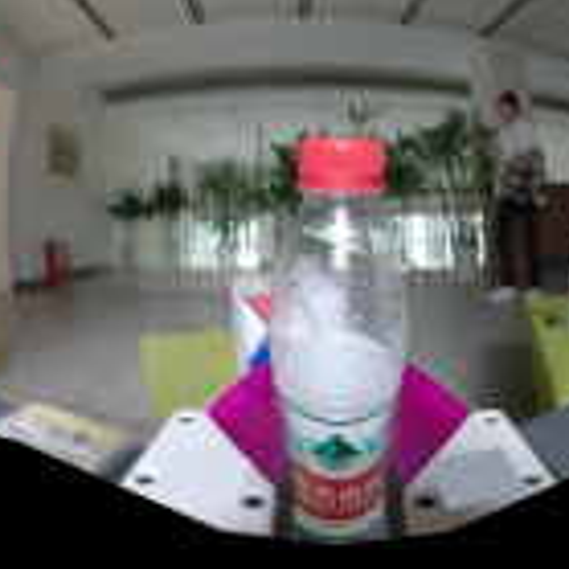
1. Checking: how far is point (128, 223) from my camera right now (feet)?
About 20.2ft.
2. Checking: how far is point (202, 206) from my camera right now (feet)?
About 19.3ft.
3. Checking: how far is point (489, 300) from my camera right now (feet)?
About 9.2ft.
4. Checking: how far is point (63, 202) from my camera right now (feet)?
About 14.9ft.
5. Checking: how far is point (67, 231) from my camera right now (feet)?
About 15.6ft.
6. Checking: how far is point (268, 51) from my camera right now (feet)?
About 13.0ft.
